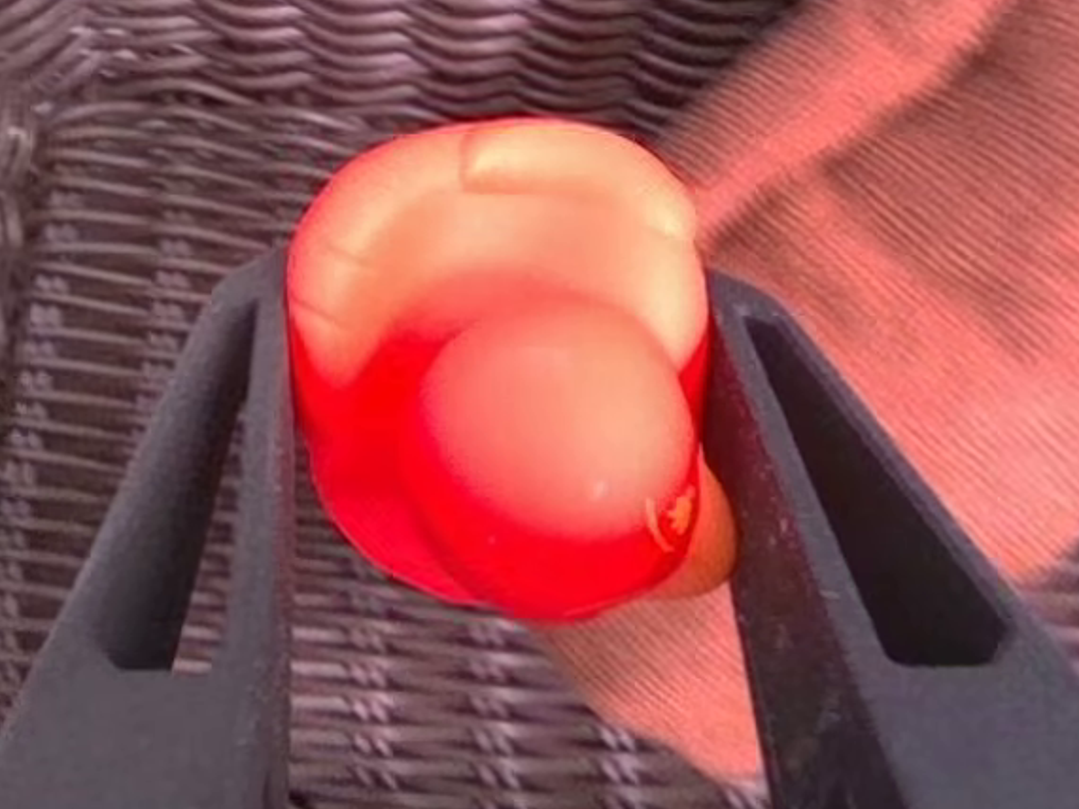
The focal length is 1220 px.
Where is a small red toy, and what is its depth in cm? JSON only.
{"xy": [497, 267], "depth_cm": 10.2}
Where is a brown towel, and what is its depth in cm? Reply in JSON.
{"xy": [1019, 163], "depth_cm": 15.6}
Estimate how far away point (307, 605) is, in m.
0.22
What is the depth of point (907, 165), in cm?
16.0
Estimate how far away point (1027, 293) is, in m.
0.16
